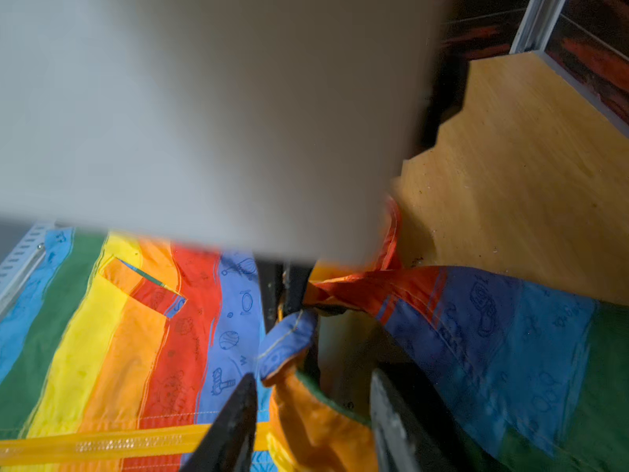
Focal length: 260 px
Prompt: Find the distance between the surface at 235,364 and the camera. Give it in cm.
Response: about 23.6 cm

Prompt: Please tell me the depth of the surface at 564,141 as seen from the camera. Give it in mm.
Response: about 357 mm

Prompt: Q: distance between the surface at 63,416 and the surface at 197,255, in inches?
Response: about 6.9 in

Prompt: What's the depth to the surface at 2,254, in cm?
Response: about 36.5 cm

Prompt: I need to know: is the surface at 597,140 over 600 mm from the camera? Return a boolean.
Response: false

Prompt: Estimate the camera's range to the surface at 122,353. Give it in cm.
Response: about 25.6 cm

